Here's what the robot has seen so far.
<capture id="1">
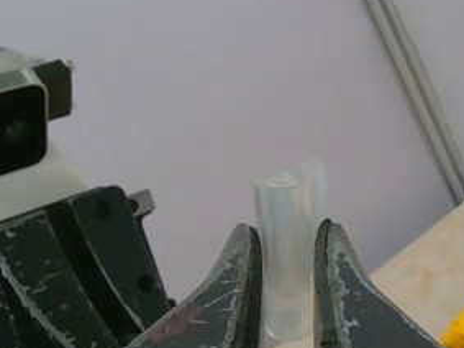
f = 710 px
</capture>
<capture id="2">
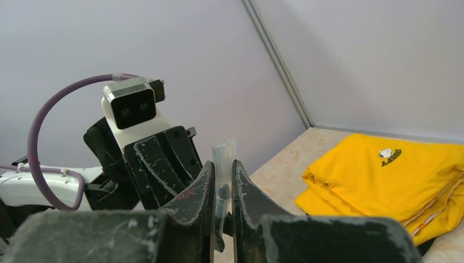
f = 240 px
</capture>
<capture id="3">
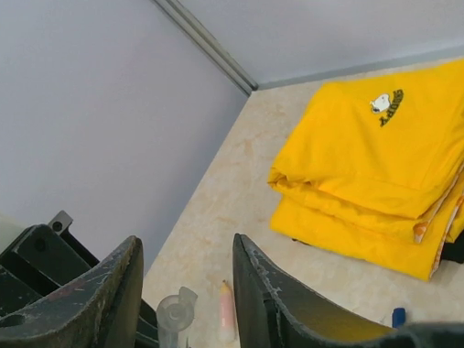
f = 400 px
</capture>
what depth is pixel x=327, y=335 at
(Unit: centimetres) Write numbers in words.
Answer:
six centimetres
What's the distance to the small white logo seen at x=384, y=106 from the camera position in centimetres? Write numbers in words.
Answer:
fifty-four centimetres
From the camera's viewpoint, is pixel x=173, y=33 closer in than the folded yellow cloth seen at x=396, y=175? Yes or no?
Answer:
no
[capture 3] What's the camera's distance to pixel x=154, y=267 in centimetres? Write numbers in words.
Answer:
eighty centimetres
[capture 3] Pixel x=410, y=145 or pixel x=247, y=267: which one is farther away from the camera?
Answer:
pixel x=410, y=145
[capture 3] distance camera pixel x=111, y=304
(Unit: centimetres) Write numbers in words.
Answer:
nine centimetres
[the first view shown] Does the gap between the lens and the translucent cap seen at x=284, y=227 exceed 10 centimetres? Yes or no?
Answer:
yes
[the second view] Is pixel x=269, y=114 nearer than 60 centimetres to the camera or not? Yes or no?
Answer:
no
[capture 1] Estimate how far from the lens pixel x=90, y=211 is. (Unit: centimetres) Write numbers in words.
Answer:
twenty-seven centimetres
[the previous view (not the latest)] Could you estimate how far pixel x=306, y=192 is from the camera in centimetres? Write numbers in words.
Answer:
fifty-eight centimetres
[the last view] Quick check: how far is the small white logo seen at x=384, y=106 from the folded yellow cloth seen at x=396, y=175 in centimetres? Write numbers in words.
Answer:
ten centimetres
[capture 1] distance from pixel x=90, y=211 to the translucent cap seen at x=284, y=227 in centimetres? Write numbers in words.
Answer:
fourteen centimetres
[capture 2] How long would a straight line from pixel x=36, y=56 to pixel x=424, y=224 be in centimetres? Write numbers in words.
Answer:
ninety-eight centimetres
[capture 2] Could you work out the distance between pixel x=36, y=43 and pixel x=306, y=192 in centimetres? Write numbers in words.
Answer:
eighty-four centimetres
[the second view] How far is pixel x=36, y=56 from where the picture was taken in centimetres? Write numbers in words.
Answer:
sixty-six centimetres
